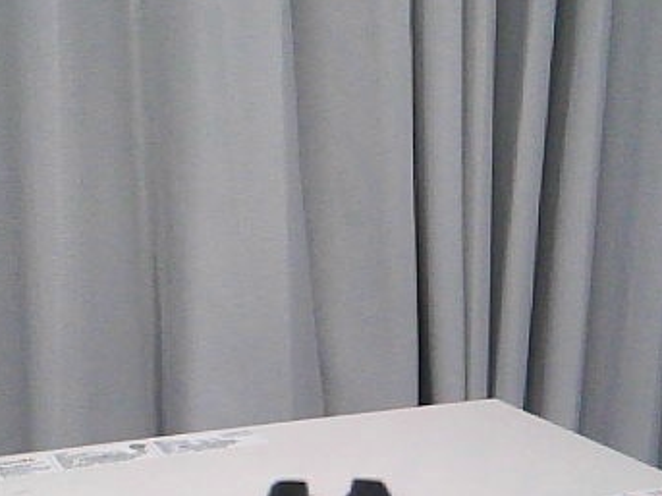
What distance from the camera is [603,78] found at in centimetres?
87.0

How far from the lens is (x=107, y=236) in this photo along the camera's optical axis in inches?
26.71

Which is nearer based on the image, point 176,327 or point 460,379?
point 176,327

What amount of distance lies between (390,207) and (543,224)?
18.2 centimetres

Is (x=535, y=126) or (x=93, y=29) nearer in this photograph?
(x=93, y=29)

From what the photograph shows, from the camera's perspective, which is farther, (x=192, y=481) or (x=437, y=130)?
(x=437, y=130)

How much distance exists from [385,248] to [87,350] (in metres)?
0.262

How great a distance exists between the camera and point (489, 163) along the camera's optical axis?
82.8cm

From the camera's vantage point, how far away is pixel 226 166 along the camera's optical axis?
0.696 m

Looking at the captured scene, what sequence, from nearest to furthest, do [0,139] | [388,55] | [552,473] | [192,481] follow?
[192,481]
[552,473]
[0,139]
[388,55]

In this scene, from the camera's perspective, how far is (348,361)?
0.799 m

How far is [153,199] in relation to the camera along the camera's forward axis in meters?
0.708

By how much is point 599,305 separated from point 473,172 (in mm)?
217

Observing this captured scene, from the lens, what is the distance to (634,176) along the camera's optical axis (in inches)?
36.09

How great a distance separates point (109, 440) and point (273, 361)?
13.4 cm

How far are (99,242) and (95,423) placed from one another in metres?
0.130

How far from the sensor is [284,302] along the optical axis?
0.722 metres

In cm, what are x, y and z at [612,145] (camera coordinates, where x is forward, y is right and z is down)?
(91.0, 26.8, -9.7)

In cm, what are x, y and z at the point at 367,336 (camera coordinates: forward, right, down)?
(80.3, 3.1, 7.5)

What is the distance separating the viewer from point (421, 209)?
31.84 inches

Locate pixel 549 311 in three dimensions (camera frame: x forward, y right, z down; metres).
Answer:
(0.897, 0.206, 0.060)

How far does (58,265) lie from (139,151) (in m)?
0.108

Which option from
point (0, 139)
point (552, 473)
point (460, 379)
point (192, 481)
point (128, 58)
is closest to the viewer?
point (192, 481)
